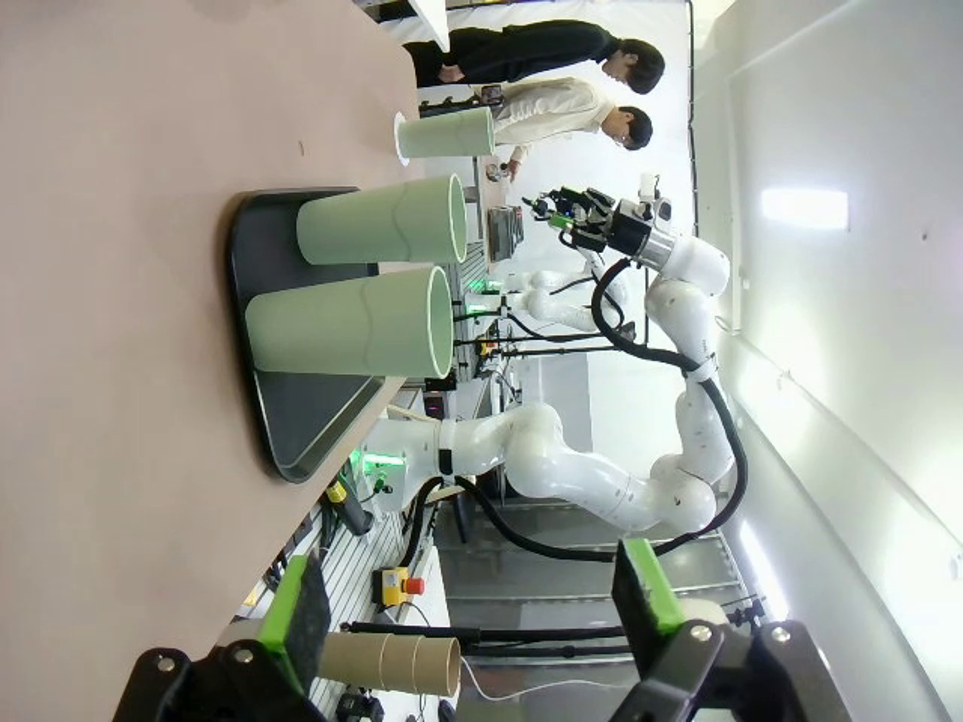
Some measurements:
Quick check: width of the cup @ (385, 324)?
[A] 7 cm
[B] 2 cm
[C] 4 cm
A
Range to the cup @ (385, 324)?
[A] 26 cm
[B] 56 cm
[C] 38 cm
[D] 17 cm
C
Actual length of the cup @ (385, 324), please.
[A] 17 cm
[B] 24 cm
[C] 12 cm
A
what depth is the tray @ (306, 412) at
[A] 23 cm
[B] 52 cm
B
